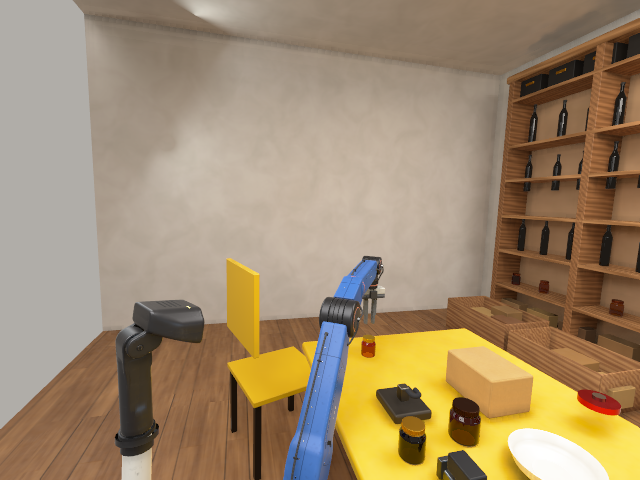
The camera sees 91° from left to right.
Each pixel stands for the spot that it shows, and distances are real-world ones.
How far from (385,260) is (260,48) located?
288.5 cm

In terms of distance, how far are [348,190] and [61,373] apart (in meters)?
3.271

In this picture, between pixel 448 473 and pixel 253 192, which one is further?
pixel 253 192

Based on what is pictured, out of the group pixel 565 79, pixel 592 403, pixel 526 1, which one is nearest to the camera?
pixel 592 403

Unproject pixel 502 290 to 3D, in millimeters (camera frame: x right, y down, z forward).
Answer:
(2187, 605, 3795)

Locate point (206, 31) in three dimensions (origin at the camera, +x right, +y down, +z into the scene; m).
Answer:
(-1.185, -2.176, 3.306)

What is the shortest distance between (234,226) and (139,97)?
1.612 m

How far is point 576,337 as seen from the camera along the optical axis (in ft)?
9.168

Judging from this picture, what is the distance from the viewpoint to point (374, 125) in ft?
12.749

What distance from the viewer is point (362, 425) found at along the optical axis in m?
1.041

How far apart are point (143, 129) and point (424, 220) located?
11.378 ft

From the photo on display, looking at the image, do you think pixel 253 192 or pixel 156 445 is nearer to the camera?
pixel 156 445

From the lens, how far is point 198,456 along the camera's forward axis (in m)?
1.790

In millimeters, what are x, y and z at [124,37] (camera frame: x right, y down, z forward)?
(-1941, -2011, 3145)

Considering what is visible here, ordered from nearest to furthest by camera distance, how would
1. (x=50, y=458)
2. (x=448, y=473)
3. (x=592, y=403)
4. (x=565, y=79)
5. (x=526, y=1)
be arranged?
(x=448, y=473) → (x=592, y=403) → (x=50, y=458) → (x=526, y=1) → (x=565, y=79)

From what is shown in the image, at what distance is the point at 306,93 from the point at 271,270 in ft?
6.886

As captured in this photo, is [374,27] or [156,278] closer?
[374,27]

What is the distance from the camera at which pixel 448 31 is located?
318.7cm

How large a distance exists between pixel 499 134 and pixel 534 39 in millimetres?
1175

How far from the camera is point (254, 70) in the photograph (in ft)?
11.401

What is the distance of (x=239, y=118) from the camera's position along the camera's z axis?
11.475 ft

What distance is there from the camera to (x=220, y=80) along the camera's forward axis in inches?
134.03

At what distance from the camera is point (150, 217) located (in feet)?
11.157
